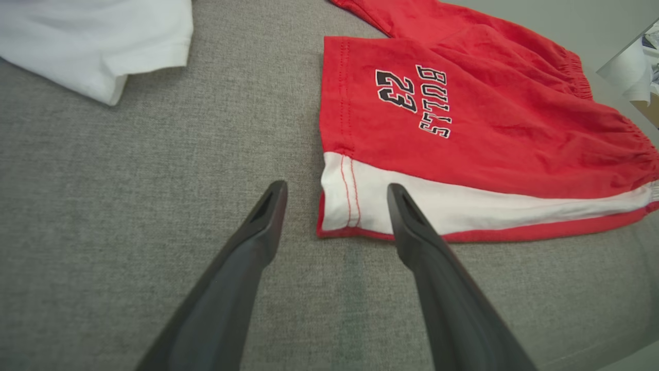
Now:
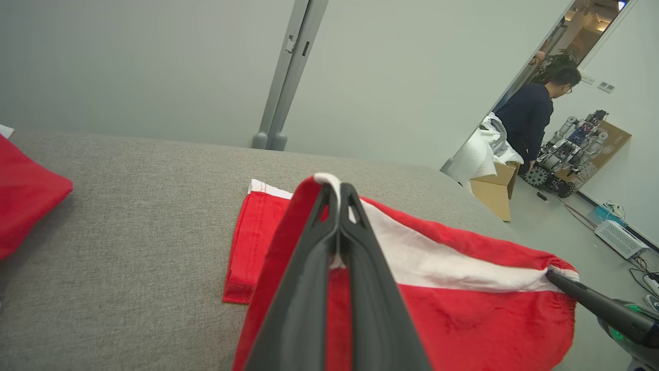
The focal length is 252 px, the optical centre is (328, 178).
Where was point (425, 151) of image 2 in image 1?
hidden
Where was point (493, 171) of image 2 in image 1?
[646, 97]
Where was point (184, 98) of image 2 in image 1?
out of view
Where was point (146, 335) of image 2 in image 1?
[296, 40]
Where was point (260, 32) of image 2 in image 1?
out of view
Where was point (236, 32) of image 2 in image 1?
out of view
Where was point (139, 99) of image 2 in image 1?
out of view
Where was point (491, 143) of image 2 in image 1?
[654, 67]
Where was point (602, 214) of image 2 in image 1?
out of view
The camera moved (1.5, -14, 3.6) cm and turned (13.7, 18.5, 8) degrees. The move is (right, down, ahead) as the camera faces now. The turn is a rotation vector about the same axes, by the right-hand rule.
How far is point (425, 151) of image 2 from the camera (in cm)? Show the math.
In image 1: hidden, so can't triangulate
Depth ≈ 102.6 cm
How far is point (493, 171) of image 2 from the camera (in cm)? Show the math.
In image 1: (646, 97)
Lens distortion: too large to triangulate
Depth ≈ 109.8 cm
